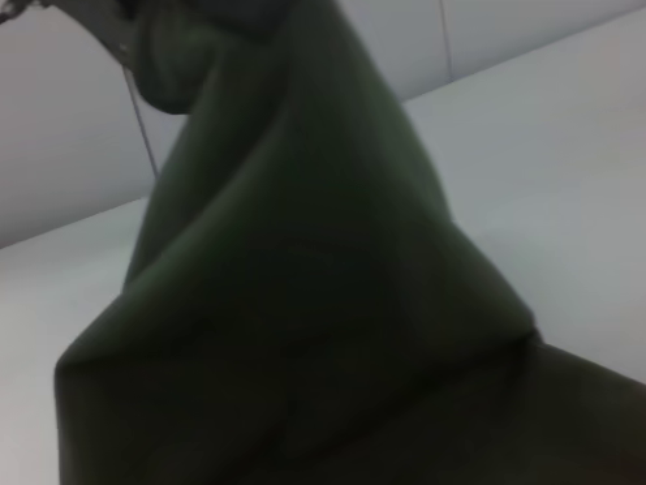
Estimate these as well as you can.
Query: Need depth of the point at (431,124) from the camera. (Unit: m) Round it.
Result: 0.78m or so.
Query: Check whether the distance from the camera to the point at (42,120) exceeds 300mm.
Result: yes
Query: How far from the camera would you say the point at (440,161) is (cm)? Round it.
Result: It's roughly 67cm from the lens.
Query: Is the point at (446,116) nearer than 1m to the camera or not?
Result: yes
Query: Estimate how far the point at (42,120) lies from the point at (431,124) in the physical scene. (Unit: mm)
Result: Around 369mm, point to point.
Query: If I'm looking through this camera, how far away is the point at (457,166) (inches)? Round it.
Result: The point at (457,166) sits about 25in away.
